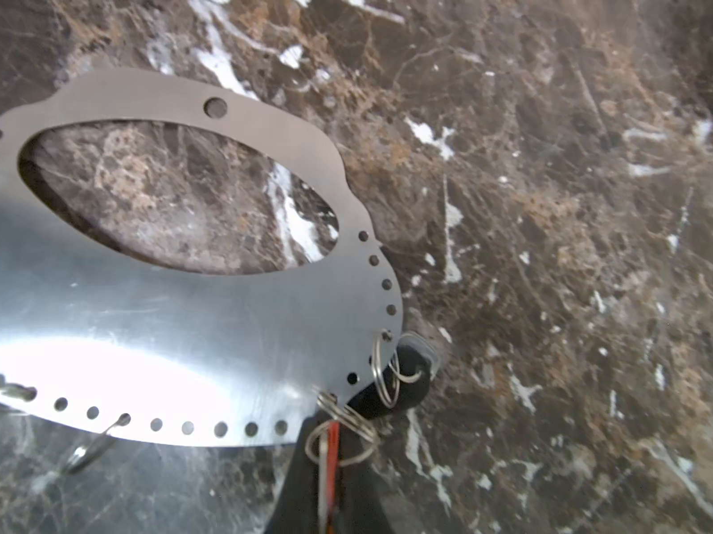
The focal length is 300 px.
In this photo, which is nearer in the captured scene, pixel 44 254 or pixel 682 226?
pixel 44 254

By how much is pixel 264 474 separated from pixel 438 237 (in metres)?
0.109

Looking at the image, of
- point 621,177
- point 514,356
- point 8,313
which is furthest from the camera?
point 621,177

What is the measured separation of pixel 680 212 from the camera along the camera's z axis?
15.9cm

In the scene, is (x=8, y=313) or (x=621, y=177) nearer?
(x=8, y=313)

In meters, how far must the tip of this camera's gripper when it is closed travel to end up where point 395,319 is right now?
0.046

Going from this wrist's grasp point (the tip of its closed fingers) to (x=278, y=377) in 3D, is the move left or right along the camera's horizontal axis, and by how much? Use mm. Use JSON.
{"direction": "left", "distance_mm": 21}

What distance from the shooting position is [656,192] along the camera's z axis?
6.17 inches

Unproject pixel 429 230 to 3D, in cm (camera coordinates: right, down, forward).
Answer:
(3.0, -1.4, 12.9)

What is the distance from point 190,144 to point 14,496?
12.8cm

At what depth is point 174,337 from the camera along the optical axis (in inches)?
3.99

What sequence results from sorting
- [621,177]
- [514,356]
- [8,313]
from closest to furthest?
[8,313], [514,356], [621,177]

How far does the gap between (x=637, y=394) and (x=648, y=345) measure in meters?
0.021

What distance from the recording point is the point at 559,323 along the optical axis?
5.46 inches

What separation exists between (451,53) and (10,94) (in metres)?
0.178

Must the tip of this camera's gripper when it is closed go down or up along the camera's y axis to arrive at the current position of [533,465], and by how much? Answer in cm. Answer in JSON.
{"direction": "down", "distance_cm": 2.6}

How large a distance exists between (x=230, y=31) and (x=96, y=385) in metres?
0.135

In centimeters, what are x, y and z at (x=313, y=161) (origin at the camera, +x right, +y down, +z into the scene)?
(-1.8, -4.0, 12.0)

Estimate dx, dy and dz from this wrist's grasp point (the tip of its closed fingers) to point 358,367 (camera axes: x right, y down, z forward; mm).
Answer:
(9, -14, 19)

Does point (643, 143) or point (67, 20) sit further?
point (643, 143)

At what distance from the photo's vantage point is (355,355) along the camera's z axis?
0.376ft

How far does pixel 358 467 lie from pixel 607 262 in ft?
0.468

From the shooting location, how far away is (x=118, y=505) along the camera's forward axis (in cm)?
9.6

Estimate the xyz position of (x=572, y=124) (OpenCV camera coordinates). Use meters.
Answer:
(0.100, -0.062, 0.150)

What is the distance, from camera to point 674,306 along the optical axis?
153 mm

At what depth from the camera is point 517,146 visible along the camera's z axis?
14.3 centimetres

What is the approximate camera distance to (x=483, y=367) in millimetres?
129
